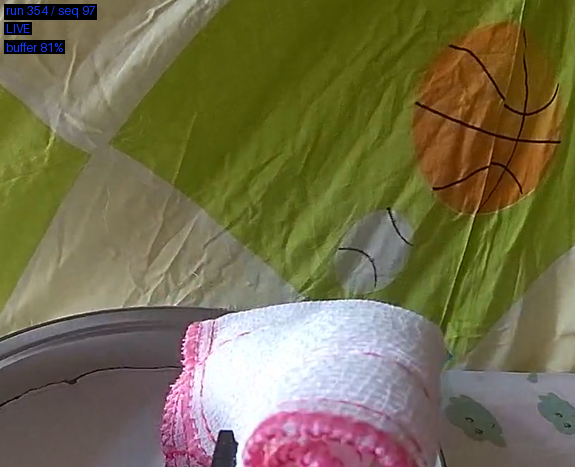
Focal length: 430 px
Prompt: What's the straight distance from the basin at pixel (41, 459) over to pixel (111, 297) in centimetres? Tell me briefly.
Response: approx 16.5 cm

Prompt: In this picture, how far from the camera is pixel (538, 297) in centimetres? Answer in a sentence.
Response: It's 34.5 cm away.

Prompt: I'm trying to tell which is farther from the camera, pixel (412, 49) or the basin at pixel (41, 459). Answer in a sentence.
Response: Pixel (412, 49) is farther.

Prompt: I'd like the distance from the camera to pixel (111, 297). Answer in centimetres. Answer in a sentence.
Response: That's 34.3 cm.

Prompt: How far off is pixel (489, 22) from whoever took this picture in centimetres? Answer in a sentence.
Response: I'd say 29.3 cm.

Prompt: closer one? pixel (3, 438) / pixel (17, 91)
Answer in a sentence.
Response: It looks like pixel (3, 438) is nearer.

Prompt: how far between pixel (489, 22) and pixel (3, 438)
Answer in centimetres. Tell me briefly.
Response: About 45.9 cm, straight-line.

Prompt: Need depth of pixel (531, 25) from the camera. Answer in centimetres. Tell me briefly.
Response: Approximately 29.0 cm.

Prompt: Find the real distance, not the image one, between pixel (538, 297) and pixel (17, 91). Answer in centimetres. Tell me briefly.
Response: approx 46.6 cm

